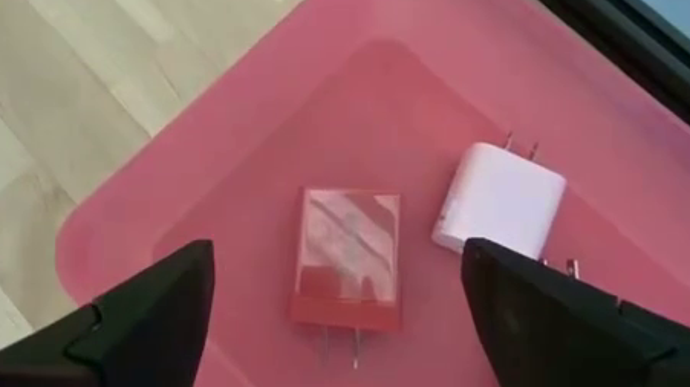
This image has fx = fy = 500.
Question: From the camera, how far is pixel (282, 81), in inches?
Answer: Roughly 8.8 in.

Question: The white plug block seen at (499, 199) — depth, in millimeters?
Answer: I'd estimate 210 mm.

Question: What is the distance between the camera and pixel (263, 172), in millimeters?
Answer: About 233 mm from the camera.

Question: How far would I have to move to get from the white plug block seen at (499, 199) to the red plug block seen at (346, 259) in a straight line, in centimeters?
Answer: Approximately 6.7 cm.

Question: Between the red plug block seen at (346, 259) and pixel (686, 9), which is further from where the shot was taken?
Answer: The farther one is pixel (686, 9).

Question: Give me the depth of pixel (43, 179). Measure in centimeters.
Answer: Close to 22.2 cm.

